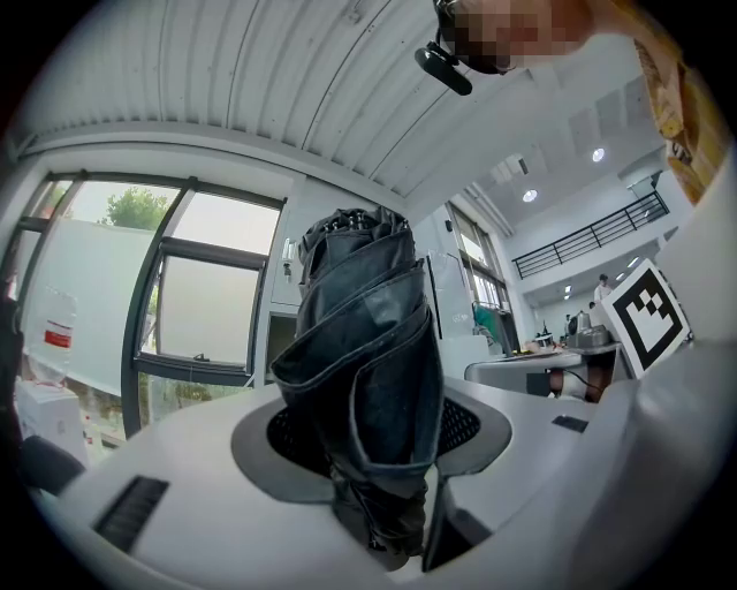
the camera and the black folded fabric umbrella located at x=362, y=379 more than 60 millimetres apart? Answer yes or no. yes
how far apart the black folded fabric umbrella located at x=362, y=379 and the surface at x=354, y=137 1861 millimetres
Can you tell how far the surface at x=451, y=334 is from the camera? 1144 millimetres
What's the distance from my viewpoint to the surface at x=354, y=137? 1255 millimetres
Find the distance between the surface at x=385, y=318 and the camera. 83 millimetres
